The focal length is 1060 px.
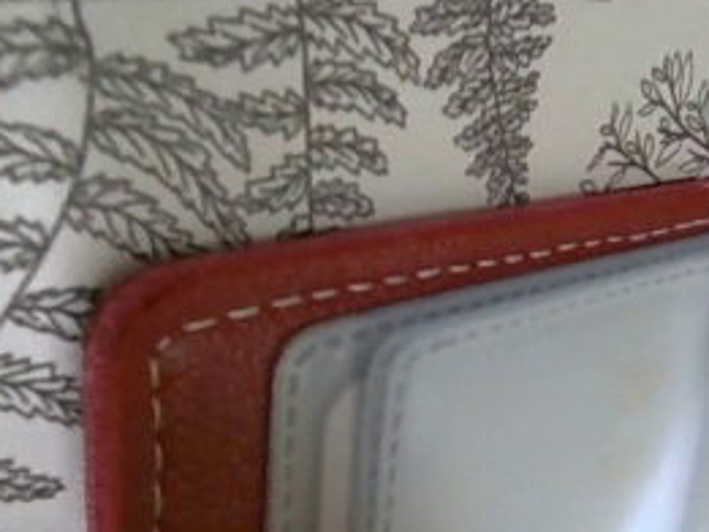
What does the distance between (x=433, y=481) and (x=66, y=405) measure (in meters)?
0.028

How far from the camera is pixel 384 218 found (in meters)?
0.073

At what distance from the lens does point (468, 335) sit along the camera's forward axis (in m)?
0.074

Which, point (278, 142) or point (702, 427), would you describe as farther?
point (702, 427)

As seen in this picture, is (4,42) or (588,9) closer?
(4,42)

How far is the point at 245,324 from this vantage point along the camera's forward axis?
0.210 feet

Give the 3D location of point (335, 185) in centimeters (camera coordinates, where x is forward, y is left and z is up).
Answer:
(6.9, 0.1, 0.5)

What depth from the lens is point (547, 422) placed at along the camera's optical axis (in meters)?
0.083

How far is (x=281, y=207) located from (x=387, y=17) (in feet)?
0.044

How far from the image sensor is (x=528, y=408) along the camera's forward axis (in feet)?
0.265

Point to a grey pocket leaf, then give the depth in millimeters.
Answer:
[525, 506], 84 millimeters

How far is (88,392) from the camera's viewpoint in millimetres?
62

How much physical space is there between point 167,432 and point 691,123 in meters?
0.054

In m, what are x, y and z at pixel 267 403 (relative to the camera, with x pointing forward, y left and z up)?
(0.066, 0.005, -0.009)

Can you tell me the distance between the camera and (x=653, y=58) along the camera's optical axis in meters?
0.085

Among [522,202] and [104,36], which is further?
[522,202]

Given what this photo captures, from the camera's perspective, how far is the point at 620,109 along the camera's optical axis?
0.085 metres
